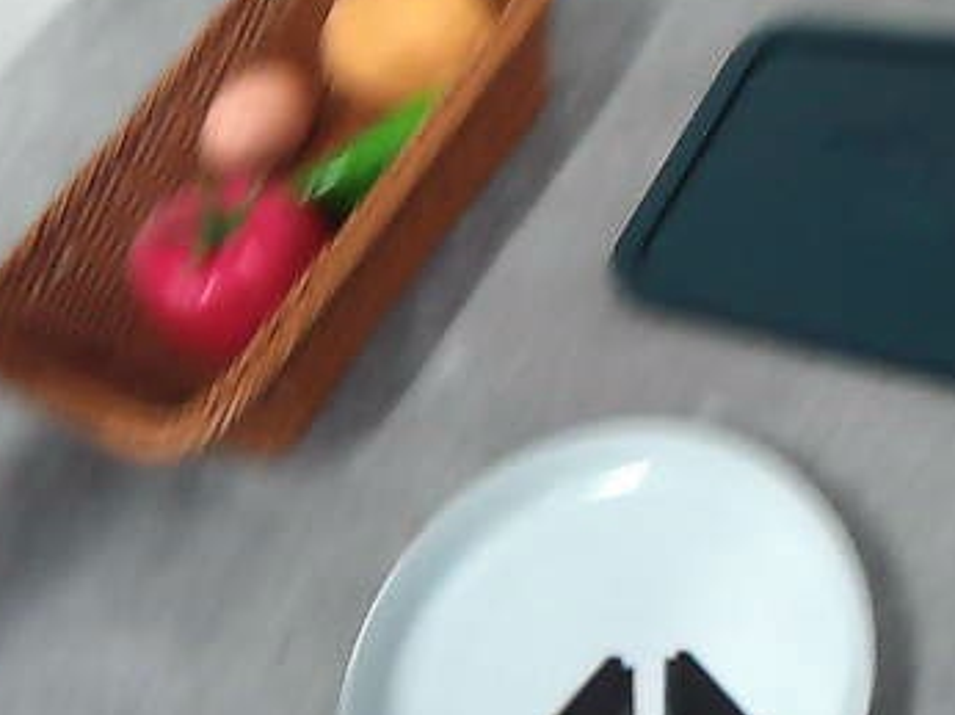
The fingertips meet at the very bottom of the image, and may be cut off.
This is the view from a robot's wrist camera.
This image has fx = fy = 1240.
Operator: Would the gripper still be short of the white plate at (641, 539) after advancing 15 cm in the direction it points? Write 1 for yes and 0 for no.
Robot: 1
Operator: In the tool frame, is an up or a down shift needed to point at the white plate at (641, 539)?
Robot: down
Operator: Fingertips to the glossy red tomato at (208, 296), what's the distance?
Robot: 43.4 cm
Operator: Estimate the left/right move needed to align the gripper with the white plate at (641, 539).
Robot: 0.1 cm left
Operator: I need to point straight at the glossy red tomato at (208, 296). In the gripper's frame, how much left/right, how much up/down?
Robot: 17.9 cm left, 7.5 cm down
